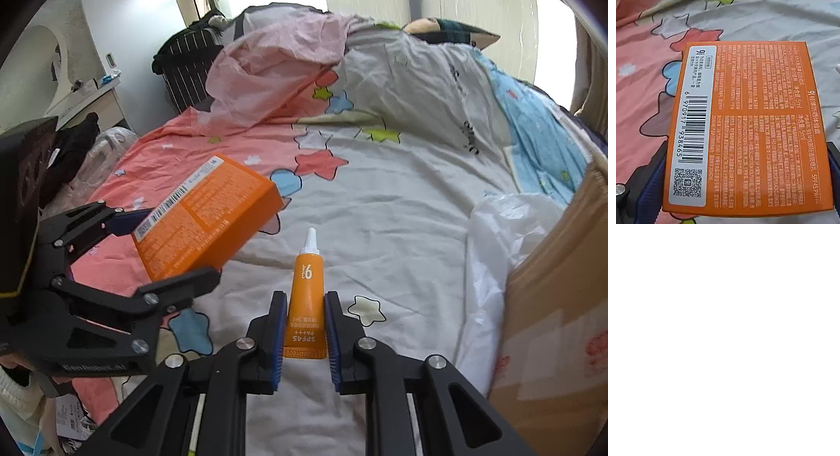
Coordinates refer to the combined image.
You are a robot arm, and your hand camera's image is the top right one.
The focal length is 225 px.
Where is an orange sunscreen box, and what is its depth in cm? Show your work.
Location: (745, 124)
Endpoints: (669, 129), (823, 129)
Size in the image = 823 − 669 = 154 px
Real size ≈ 7.4 cm
Distance = focal length × real size ÷ size in the image = 225 × 7.4 ÷ 154 = 10.8 cm
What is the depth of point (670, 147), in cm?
9.6
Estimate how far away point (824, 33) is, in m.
0.328
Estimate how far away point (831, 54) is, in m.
0.299
